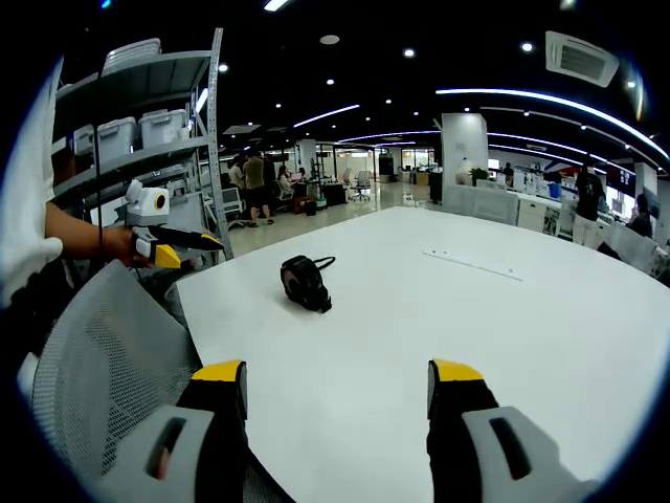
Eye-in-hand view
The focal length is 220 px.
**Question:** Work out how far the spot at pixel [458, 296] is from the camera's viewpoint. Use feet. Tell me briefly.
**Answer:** Depth: 1.2 ft.

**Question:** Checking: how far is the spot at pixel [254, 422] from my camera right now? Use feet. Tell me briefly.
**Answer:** 0.6 ft or so.

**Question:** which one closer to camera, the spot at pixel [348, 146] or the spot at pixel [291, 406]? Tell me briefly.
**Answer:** The spot at pixel [291, 406] is in front.

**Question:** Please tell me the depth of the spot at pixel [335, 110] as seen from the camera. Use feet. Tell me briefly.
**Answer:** Maybe 14.6 ft.

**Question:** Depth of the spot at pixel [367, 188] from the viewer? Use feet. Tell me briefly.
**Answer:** Its depth is about 17.2 ft.

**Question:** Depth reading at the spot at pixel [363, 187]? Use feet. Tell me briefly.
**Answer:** Roughly 17.2 ft.

